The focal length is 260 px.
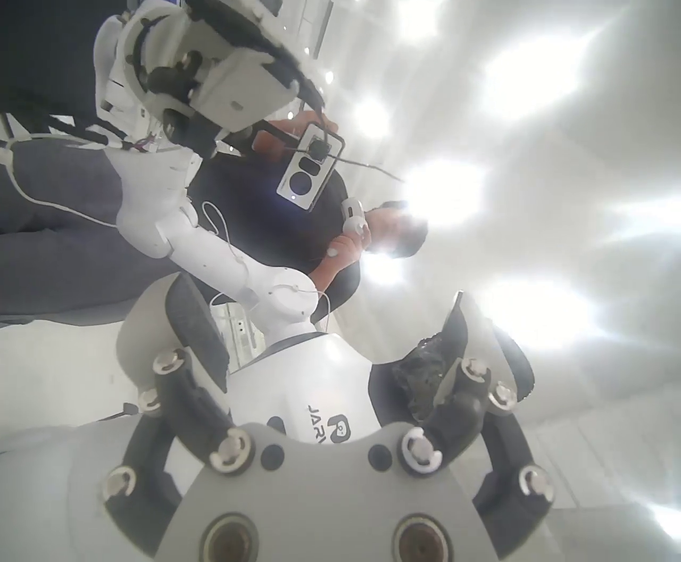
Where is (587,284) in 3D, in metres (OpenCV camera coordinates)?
(3.528, 0.025, 3.301)

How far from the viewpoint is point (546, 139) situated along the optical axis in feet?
10.543

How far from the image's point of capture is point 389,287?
17.320 ft

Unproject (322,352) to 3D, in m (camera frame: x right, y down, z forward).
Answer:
(-0.013, 0.111, 0.412)

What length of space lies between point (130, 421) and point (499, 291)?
16.040ft

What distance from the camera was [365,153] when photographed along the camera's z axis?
5139mm

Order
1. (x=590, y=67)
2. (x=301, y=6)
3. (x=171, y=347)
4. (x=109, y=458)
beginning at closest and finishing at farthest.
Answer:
(x=171, y=347) → (x=109, y=458) → (x=590, y=67) → (x=301, y=6)

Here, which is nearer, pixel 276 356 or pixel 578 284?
pixel 276 356

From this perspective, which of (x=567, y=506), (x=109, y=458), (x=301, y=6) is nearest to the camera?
(x=109, y=458)

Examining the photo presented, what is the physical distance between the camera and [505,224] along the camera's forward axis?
3859 millimetres

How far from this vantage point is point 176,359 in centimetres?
7.9

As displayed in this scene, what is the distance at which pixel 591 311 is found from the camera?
334.0 cm

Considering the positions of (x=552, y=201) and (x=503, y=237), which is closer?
(x=552, y=201)

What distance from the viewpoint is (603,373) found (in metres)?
3.383

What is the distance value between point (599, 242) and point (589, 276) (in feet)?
1.559

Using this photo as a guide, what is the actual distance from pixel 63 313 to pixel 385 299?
5156 millimetres

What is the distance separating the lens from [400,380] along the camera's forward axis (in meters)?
0.448

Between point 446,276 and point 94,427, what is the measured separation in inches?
194.75

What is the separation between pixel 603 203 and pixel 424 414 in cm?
429.8

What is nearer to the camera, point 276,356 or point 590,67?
point 276,356

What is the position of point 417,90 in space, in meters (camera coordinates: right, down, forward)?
(1.485, -3.311, 4.236)

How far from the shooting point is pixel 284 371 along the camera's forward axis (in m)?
0.366

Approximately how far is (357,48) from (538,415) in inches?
290.29
